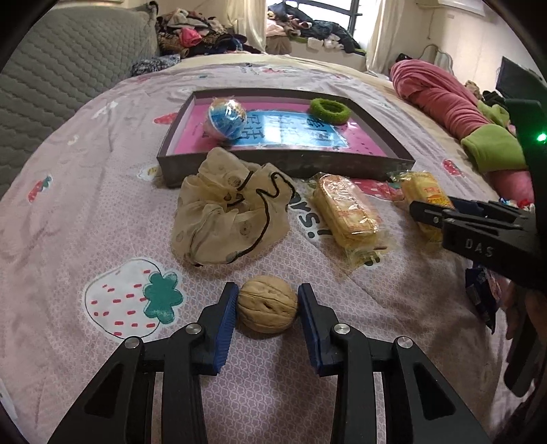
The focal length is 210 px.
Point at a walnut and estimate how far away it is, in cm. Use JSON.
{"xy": [267, 304], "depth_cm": 10.3}
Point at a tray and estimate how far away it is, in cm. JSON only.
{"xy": [287, 166], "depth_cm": 20.3}
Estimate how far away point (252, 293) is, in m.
0.107
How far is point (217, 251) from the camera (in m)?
0.125
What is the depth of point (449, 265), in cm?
14.4
